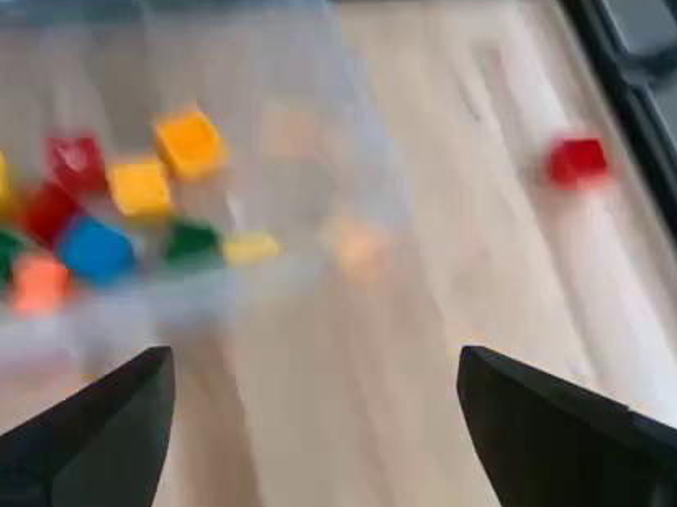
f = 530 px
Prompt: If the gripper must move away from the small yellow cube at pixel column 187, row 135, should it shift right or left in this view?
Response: right

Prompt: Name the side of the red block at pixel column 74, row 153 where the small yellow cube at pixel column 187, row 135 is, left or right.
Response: right

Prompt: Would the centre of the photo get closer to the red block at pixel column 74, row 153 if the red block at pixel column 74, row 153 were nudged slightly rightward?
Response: yes

